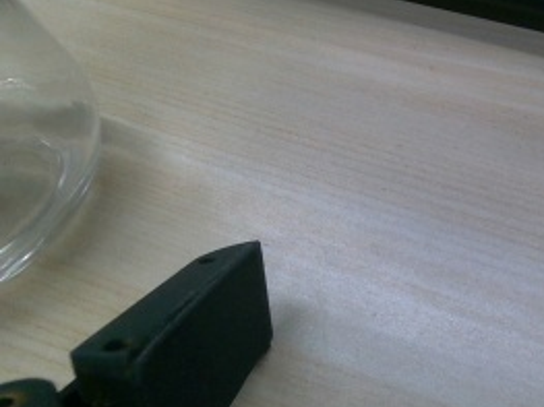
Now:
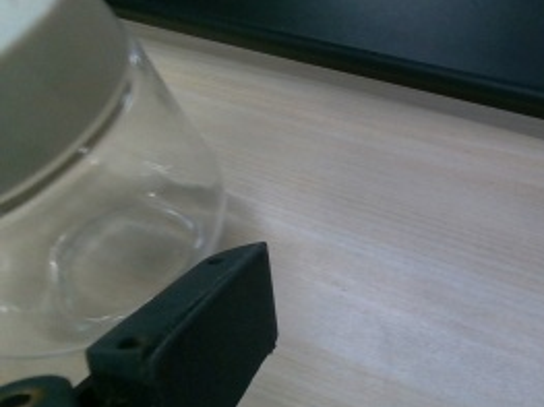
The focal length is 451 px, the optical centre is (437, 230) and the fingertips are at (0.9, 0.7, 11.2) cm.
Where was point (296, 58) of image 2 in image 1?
out of view
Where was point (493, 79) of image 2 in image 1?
out of view
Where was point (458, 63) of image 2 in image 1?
out of view
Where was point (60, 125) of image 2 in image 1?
out of view
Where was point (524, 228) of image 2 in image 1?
[503, 162]
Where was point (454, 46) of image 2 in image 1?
out of view
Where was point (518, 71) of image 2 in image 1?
out of view
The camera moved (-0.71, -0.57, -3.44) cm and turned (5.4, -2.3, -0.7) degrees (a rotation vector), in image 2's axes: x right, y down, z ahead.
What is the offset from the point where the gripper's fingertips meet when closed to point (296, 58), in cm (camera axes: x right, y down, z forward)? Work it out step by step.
In image 1: out of view, so can't triangulate
Estimated depth ≈ 20.5 cm
Right of the camera = (x - centre x) × depth / focal length = (296 - 437) × 20.5 / 451 = -6.4 cm
Down from the camera = (y - centre y) × depth / focal length = (58 - 230) × 20.5 / 451 = -7.8 cm
From the fingertips = (right, down, depth) - fingertips = (-6.4, -7.8, 20.5) - (0.9, 0.7, 11.2) = (-7.3, -8.5, 9.3) cm
Between the fingers? no
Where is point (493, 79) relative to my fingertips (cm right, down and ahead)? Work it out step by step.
In image 1: out of view, so can't triangulate
Estimated depth ≈ 17.7 cm
Right of the camera = (x - centre x) × depth / focal length = (493 - 437) × 17.7 / 451 = 2.2 cm
Down from the camera = (y - centre y) × depth / focal length = (79 - 230) × 17.7 / 451 = -5.9 cm
From the fingertips = (right, down, depth) - fingertips = (2.2, -5.9, 17.7) - (0.9, 0.7, 11.2) = (1.3, -6.6, 6.5) cm
Between the fingers? no
